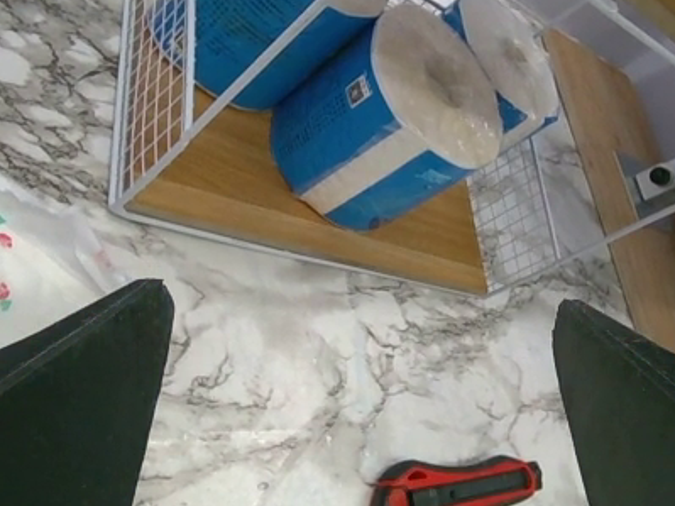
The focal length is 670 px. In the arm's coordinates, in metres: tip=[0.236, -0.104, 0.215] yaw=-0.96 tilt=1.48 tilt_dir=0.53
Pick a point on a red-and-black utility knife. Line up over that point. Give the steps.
Red-and-black utility knife: at (418, 496)
Spot straight below the gripper: (45, 476)
Gap right in the picture ≈ 0.202 m
Gap up in the picture ≈ 0.018 m (as if seen from straight overhead; perspective puts the point's pixel below the landing spot)
Picture right, in the arm's axes = (cos(yaw), sin(yaw)) = (cos(-0.96), sin(-0.96)) = (0.574, -0.819)
Picture up, in the arm's axes = (-sin(yaw), cos(yaw)) = (0.819, 0.574)
Move = gap right × picture right + gap up × picture up = 0.202 × (0.574, -0.819) + 0.018 × (0.819, 0.574) = (0.131, -0.155) m
Goal = tip + move = (0.236, -0.104) + (0.131, -0.155) = (0.367, -0.259) m
Distance to move = √(0.131² + (-0.155)²) = 0.203 m
Already lined up (within 0.02 m)? 0.203 ≥ 0.02, so no
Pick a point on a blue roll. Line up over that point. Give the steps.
Blue roll: at (498, 34)
Spot straight below the gripper: (45, 476)
Gap right in the picture ≈ 0.191 m
Gap up in the picture ≈ 0.318 m
Picture right, in the arm's axes = (cos(yaw), sin(yaw)) = (cos(-0.96), sin(-0.96)) = (0.574, -0.819)
Picture up, in the arm's axes = (-sin(yaw), cos(yaw)) = (0.819, 0.574)
Move = gap right × picture right + gap up × picture up = 0.191 × (0.574, -0.819) + 0.318 × (0.819, 0.574) = (0.370, 0.026) m
Goal = tip + move = (0.236, -0.104) + (0.370, 0.026) = (0.606, -0.078) m
Distance to move = √(0.370² + 0.026²) = 0.371 m
Already lined up (within 0.02 m)? 0.371 ≥ 0.02, so no
